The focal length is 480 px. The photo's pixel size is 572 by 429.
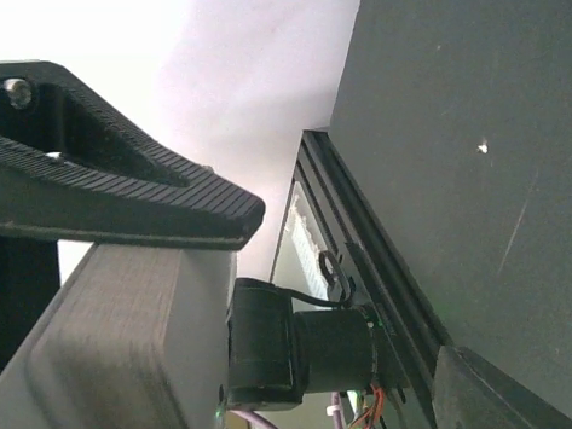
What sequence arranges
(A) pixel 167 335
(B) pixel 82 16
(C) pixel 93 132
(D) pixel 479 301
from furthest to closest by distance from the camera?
(B) pixel 82 16, (D) pixel 479 301, (C) pixel 93 132, (A) pixel 167 335

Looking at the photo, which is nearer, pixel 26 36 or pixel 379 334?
pixel 379 334

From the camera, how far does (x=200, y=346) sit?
0.241ft

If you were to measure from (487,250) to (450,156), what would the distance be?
6.9 centimetres

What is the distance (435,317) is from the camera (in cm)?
31.5

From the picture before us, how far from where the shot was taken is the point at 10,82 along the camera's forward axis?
0.105m

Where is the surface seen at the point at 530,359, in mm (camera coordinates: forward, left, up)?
(234, -120, -72)

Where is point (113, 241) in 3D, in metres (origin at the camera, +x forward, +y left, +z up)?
(0.082, 0.030, -0.005)

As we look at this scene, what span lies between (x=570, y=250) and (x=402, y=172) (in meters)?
0.164

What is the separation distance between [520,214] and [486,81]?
8.2 centimetres

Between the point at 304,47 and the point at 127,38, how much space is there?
0.650 feet

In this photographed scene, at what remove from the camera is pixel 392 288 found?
0.360 metres

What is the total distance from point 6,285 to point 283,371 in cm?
22.2

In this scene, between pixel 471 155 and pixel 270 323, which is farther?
pixel 270 323

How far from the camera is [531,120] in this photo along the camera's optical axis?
23.8cm

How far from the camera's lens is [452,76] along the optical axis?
0.998 feet

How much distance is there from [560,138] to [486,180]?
0.054 meters

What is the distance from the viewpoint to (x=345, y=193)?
47.1 centimetres

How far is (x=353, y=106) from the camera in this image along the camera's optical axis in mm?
463

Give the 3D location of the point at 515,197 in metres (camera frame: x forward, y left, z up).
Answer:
(0.247, -0.120, 0.009)

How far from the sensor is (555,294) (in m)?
0.220

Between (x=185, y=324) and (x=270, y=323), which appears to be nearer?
(x=185, y=324)

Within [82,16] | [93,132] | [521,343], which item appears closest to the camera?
[93,132]
